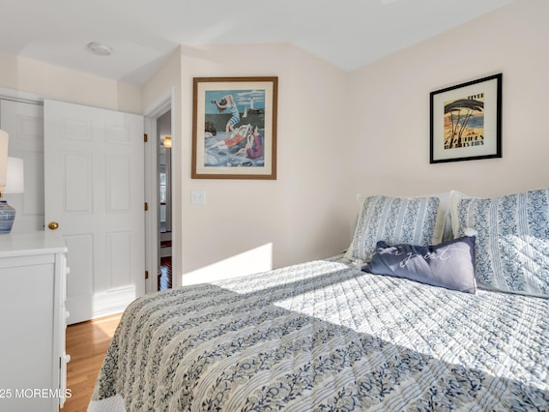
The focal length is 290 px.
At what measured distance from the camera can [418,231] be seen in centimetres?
160

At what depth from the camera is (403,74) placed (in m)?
2.30

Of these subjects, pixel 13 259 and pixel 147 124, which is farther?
pixel 147 124

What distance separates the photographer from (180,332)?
89 centimetres

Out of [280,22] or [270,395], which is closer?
[270,395]

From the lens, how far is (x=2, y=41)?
7.71ft

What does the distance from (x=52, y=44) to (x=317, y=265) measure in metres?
2.67

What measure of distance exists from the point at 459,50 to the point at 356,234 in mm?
1464

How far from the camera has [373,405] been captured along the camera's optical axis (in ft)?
1.81

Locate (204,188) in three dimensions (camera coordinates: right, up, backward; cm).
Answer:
(-56, 14, -236)

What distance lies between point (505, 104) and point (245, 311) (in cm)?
196

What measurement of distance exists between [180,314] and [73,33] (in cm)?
235

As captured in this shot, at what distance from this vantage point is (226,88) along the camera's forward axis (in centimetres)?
232

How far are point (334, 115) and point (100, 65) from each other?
2.17 m

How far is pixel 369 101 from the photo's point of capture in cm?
254

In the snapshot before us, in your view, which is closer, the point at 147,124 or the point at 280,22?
the point at 280,22

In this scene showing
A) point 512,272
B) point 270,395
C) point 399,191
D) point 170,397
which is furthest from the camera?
point 399,191

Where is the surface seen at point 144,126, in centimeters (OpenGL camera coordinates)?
(-137, 85, -315)

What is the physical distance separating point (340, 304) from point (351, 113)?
6.80 feet

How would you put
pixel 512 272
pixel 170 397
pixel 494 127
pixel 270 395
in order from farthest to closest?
pixel 494 127 → pixel 512 272 → pixel 170 397 → pixel 270 395

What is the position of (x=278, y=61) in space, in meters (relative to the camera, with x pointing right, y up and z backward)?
(0.04, 1.14, -2.29)

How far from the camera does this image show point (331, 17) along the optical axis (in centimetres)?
195

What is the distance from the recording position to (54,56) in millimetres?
2575
